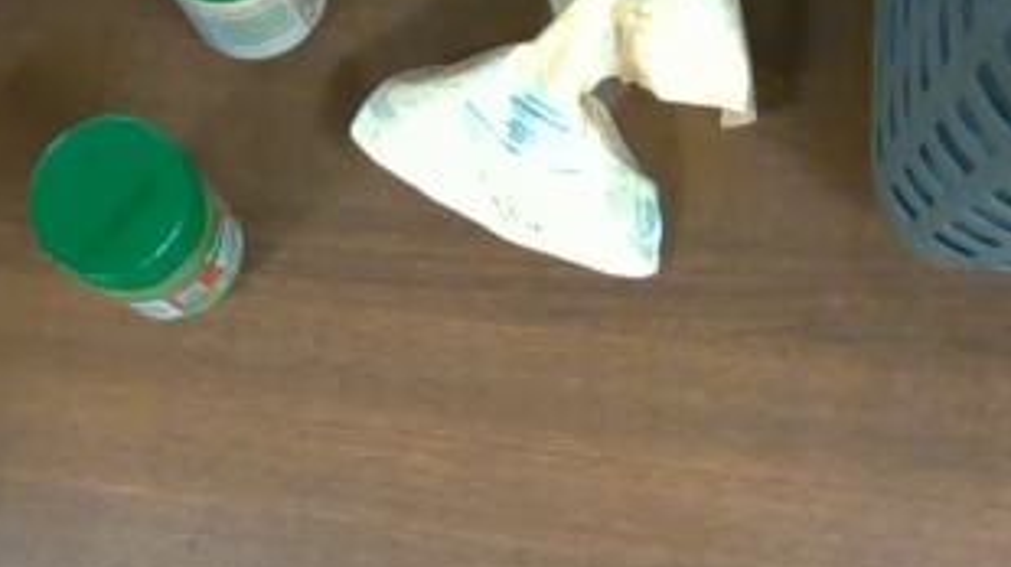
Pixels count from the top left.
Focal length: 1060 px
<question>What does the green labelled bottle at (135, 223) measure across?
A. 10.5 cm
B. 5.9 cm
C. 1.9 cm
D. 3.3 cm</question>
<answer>B</answer>
